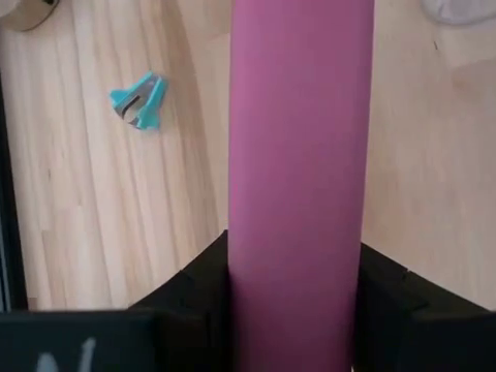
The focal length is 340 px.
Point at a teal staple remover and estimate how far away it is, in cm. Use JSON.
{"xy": [135, 101], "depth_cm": 32.6}
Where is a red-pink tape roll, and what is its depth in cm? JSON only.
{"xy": [301, 39], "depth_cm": 7.0}
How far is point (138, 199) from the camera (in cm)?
34.1
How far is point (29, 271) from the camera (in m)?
0.401
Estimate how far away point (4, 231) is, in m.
0.399
